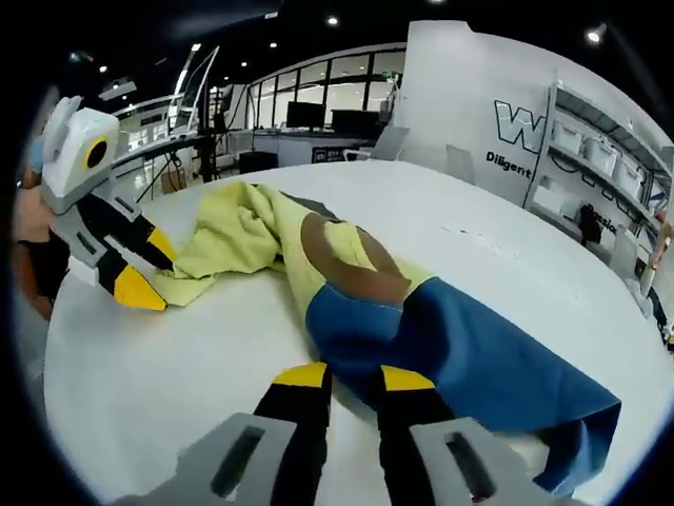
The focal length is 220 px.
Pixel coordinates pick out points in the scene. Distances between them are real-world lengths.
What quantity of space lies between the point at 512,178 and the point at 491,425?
254.0cm

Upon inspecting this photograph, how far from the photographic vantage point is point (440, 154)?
83.24 inches

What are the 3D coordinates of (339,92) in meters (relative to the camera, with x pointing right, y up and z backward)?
(-0.172, 3.050, -3.068)

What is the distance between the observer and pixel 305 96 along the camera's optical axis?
3.54 meters

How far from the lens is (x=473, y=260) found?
0.25m

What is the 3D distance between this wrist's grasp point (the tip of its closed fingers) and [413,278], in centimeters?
5.7

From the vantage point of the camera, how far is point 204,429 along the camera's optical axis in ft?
0.24

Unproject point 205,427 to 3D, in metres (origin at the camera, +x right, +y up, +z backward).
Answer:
(-0.077, -0.087, -0.075)

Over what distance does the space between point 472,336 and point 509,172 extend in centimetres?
250.0

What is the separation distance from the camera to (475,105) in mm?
1635

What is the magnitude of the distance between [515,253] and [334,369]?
0.34m

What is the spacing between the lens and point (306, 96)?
3520mm

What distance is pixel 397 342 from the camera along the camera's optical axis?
12.1cm

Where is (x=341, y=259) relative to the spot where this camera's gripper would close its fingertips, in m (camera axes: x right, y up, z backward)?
(-0.016, 0.058, -0.020)

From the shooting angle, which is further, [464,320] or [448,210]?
[448,210]

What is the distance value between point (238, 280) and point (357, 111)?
3.52m

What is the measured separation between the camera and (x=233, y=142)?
3.67 m

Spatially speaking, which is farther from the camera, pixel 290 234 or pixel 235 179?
pixel 235 179

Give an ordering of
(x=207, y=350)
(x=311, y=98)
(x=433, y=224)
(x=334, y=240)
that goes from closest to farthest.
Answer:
1. (x=207, y=350)
2. (x=334, y=240)
3. (x=433, y=224)
4. (x=311, y=98)

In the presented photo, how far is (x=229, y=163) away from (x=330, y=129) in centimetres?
193.2

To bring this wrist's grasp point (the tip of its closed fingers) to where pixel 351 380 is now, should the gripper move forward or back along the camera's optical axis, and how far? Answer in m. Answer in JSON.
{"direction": "back", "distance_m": 0.020}

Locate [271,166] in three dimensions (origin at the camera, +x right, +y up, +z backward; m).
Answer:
(-0.858, 1.080, -2.163)

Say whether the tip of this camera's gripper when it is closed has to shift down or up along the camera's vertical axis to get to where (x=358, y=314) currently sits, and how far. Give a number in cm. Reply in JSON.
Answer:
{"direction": "up", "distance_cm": 2.8}

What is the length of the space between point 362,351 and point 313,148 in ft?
6.81

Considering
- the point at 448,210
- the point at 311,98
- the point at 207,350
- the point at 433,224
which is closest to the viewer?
the point at 207,350

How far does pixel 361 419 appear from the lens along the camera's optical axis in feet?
0.32

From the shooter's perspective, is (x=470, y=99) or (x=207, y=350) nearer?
(x=207, y=350)
